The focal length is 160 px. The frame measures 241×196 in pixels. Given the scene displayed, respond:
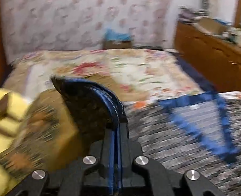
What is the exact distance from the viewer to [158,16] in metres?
1.88

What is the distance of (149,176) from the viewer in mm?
67

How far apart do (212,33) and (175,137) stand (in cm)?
171.8

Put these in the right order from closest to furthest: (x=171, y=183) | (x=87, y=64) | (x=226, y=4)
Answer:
(x=171, y=183), (x=87, y=64), (x=226, y=4)

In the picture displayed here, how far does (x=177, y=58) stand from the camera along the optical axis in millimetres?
1367

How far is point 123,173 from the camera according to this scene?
2.80 inches

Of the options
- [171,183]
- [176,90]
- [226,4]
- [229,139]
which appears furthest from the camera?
[226,4]

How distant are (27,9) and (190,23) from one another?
1.98 m

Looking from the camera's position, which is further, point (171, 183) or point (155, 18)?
point (155, 18)

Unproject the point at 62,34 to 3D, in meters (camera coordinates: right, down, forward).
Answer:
(-0.679, -0.736, 1.734)

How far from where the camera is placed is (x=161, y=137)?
309 mm

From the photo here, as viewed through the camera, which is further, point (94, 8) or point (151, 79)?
point (94, 8)

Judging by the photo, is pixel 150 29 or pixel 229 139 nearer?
pixel 229 139

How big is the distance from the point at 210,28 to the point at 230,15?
0.40 metres

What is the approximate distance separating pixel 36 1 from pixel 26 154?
1876 millimetres

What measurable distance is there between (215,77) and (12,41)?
238.4cm

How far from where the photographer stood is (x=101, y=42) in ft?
6.26

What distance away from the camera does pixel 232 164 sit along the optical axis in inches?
10.04

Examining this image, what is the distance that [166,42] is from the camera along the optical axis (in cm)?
210.6

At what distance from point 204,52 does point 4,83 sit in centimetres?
186.0

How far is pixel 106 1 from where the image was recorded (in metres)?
1.65

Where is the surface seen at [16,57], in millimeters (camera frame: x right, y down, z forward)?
(-1311, -495, 1732)

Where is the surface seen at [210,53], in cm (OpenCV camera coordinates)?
(97.4, -46.1, 154.0)
